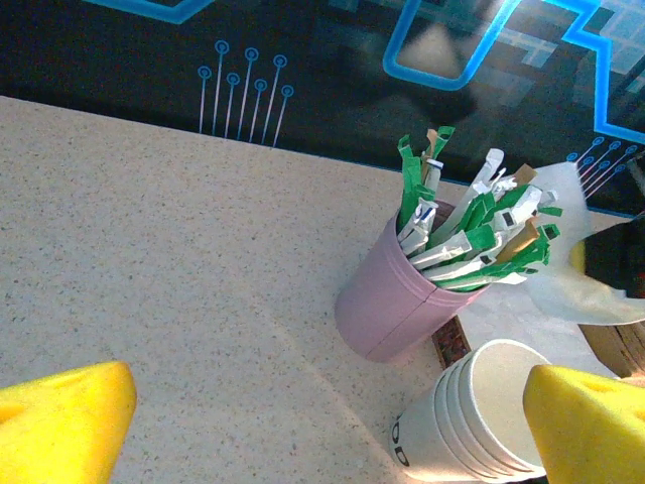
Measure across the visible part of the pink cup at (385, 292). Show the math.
Actual size ≈ 9.2 cm
Edges: (358, 269), (432, 332)
Size in the image = √((432 - 358)² + (332 - 269)²) = 97 px
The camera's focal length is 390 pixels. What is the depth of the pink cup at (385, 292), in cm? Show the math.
Depth = focal length × actual size / size in the image = 390 × 9.2 / 97 = 37.0 cm
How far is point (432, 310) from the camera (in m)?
0.334
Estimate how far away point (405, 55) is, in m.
0.512
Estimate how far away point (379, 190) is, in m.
0.603
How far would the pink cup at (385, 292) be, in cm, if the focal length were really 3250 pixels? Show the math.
Depth = focal length × actual size / size in the image = 3250 × 9.2 / 97 = 308.2 cm
